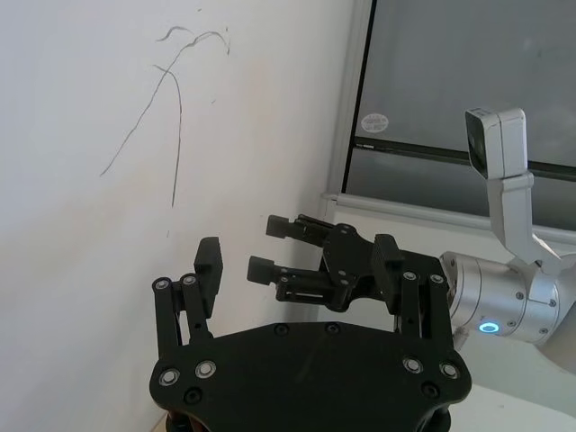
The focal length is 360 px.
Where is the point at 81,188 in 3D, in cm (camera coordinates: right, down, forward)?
(-11.7, -1.2, 19.8)

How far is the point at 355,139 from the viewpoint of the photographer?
1.15 meters

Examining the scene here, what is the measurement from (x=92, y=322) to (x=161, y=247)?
3.09 inches

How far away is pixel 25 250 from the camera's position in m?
0.17

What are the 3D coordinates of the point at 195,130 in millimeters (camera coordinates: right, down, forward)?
(-80, -68, 303)

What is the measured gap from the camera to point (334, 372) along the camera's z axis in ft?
0.35

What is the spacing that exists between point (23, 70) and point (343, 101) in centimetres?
99.6

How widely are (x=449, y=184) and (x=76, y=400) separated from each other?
3.701ft

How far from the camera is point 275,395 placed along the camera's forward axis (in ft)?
0.34

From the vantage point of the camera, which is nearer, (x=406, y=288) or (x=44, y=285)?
(x=406, y=288)

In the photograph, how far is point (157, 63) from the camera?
0.23 m

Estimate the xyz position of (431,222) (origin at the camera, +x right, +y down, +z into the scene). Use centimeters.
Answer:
(28.7, 2.5, 71.6)

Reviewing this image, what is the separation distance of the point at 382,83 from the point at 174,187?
0.96m

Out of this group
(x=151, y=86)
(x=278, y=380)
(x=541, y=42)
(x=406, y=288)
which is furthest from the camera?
(x=541, y=42)

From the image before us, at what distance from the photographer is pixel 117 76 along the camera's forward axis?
8.01 inches

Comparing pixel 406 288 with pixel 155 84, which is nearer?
pixel 406 288

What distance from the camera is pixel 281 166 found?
0.59m

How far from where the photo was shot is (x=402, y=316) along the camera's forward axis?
13.8cm

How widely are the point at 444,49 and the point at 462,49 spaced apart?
0.05 m

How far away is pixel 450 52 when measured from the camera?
3.320ft

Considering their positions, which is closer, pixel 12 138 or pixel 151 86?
pixel 12 138

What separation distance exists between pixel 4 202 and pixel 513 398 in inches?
40.97

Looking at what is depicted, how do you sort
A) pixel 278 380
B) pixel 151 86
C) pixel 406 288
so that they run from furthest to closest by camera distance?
pixel 151 86
pixel 406 288
pixel 278 380
